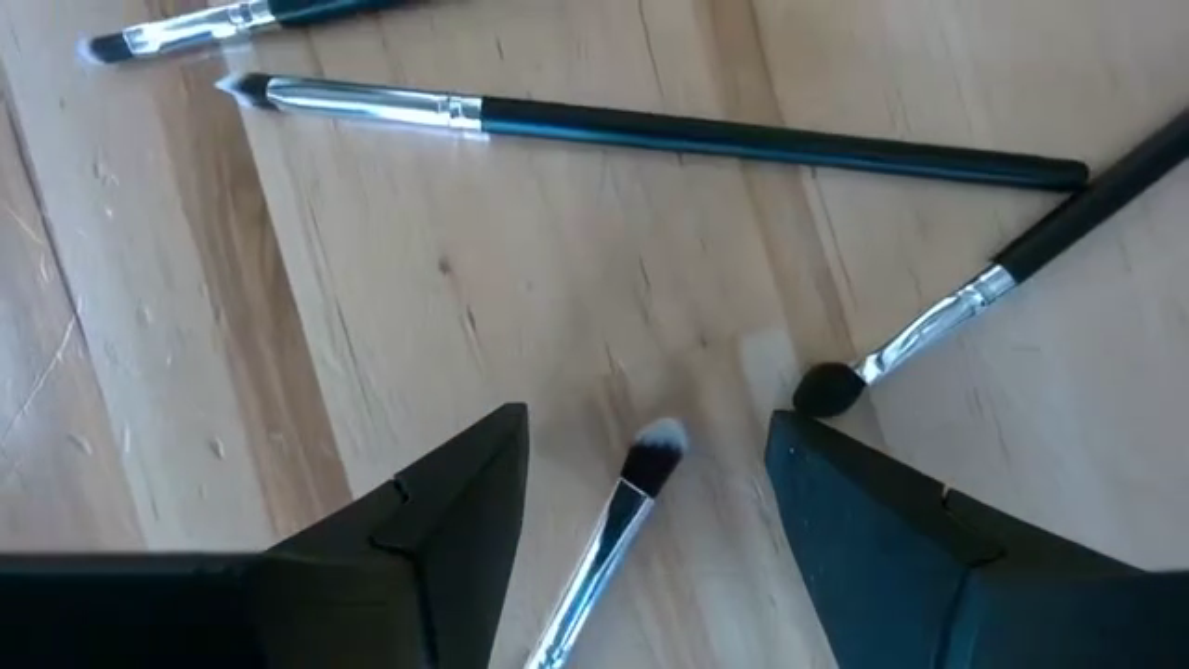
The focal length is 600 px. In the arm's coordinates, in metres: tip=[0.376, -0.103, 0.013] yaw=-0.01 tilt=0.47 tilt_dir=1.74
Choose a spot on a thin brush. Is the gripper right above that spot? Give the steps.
Thin brush: at (303, 95)
Spot straight below the gripper: (654, 443)
Gap right in the picture ≈ -0.065 m
Gap up in the picture ≈ 0.064 m
Picture right, in the arm's axes = (cos(yaw), sin(yaw)) = (cos(-0.01), sin(-0.01)) = (1.000, -0.010)
Picture up, in the arm's axes = (-sin(yaw), cos(yaw)) = (0.010, 1.000)
Move = gap right × picture right + gap up × picture up = -0.065 × (1.000, -0.010) + 0.064 × (0.010, 1.000) = (-0.064, 0.065) m
Goal = tip + move = (0.376, -0.103) + (-0.064, 0.065) = (0.312, -0.038) m
Length of the move = √((-0.064)² + 0.065²) = 0.091 m
Lined up (within 0.02 m)? 0.091 ≥ 0.02, so no
